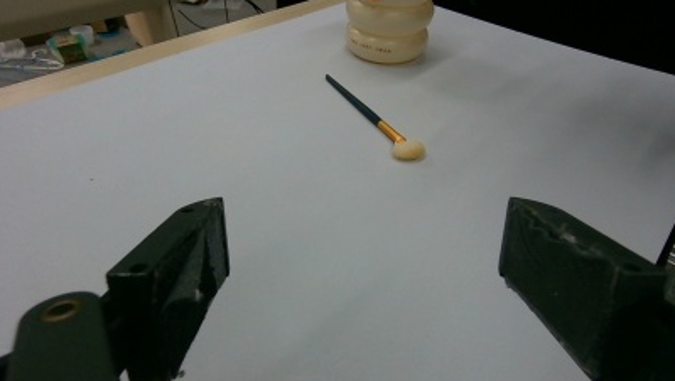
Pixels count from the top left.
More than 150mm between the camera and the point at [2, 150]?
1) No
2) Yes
2) Yes

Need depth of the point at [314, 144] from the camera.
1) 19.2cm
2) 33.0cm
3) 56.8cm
2) 33.0cm

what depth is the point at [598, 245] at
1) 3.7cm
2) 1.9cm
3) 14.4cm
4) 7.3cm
4) 7.3cm

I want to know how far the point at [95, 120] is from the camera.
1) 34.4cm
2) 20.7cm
1) 34.4cm

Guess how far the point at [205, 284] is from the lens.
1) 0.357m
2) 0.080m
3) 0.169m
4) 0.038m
2) 0.080m

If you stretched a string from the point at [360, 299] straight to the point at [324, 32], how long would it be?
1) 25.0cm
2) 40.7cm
2) 40.7cm

